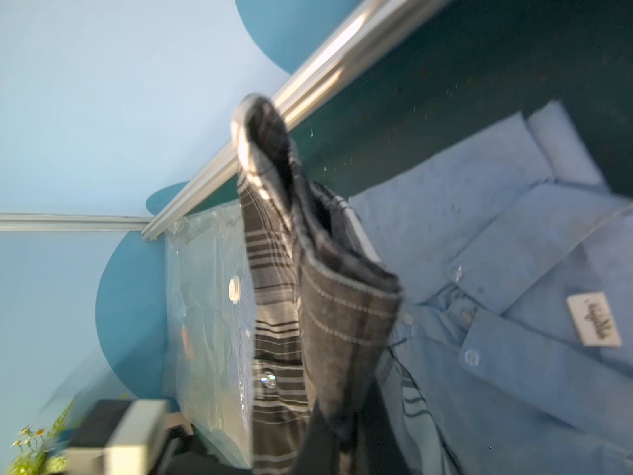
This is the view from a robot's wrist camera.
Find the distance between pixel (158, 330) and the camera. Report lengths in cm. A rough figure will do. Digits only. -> 90
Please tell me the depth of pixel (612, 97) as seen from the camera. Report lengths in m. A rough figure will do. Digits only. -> 0.16
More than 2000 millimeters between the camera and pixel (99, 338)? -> no
